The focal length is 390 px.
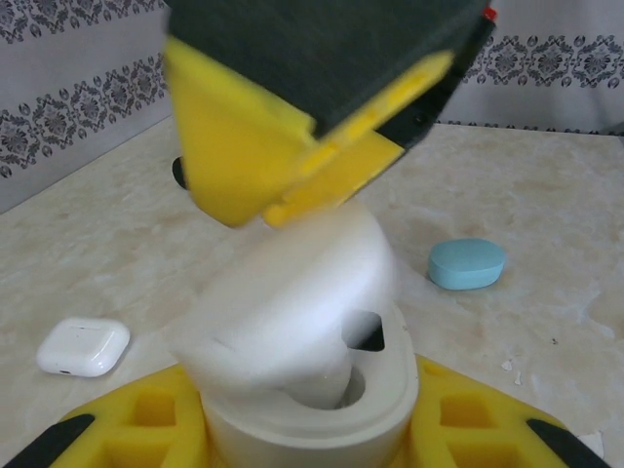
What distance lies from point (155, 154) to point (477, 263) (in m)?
0.473

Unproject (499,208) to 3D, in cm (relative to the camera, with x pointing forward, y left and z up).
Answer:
(39.8, -20.3, 3.0)

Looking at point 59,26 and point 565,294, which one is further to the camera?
point 59,26

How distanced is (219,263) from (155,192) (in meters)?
0.178

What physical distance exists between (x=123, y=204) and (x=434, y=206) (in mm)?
360

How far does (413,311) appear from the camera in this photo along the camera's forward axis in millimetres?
297

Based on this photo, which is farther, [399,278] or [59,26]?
[59,26]

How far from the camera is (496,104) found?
2.040 feet

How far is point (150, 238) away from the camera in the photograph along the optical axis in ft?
1.312

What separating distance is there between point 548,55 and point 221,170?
2.160 ft

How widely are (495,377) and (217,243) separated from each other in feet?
0.875

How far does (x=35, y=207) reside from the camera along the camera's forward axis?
0.470 m

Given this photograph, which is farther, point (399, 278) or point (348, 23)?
point (399, 278)

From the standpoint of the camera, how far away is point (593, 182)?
1.387 ft

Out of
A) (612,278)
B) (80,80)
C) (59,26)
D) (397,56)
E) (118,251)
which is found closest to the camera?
(397,56)

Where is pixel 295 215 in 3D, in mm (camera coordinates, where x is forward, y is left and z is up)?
(162, 4, 9)

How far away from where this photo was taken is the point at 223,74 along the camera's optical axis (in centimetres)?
6.8

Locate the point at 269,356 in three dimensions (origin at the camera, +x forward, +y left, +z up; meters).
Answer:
(0.058, 0.005, -0.018)

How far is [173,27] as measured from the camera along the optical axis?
0.070 metres

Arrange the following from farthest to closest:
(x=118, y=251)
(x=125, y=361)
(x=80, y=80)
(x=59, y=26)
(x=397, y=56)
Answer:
(x=80, y=80), (x=59, y=26), (x=118, y=251), (x=125, y=361), (x=397, y=56)

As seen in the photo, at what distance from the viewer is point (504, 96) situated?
0.611 m

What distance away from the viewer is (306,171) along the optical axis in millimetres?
79
